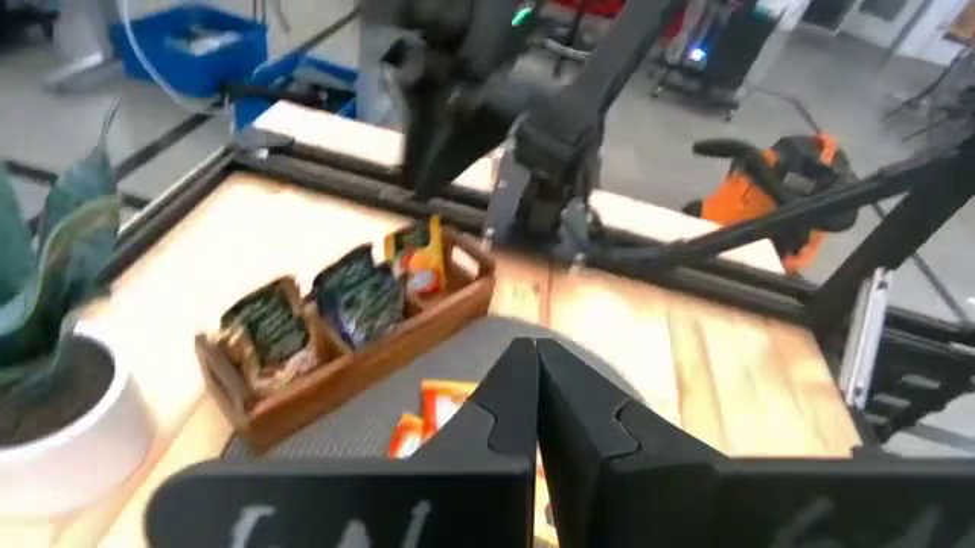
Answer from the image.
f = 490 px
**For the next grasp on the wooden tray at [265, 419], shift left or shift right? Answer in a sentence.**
To bring the tool in line with the wooden tray at [265, 419], nudge it left.

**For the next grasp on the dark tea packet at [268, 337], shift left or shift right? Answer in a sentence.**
To bring the tool in line with the dark tea packet at [268, 337], nudge it left.

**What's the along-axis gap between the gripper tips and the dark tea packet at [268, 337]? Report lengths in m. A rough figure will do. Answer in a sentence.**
Ignoring sideways offset, the dark tea packet at [268, 337] is ahead of the fingertips along the gripper's pointing direction by 0.21 metres.

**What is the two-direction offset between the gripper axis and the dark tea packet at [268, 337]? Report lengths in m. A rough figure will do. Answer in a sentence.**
To line the gripper up with the dark tea packet at [268, 337] in its own frame, it should move 0.16 metres left and 0.10 metres down.

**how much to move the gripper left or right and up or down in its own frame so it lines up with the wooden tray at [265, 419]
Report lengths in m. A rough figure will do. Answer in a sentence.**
The sideways and vertical offset from the gripper's axis to the wooden tray at [265, 419] is 0.16 metres left and 0.15 metres down.

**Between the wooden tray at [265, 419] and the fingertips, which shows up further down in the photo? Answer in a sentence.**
The wooden tray at [265, 419] is further down in the photo.

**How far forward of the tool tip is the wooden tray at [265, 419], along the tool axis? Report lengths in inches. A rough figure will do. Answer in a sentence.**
The forward offset of the wooden tray at [265, 419] from the gripper's fingertips along the gripper's axis is 7 inches.

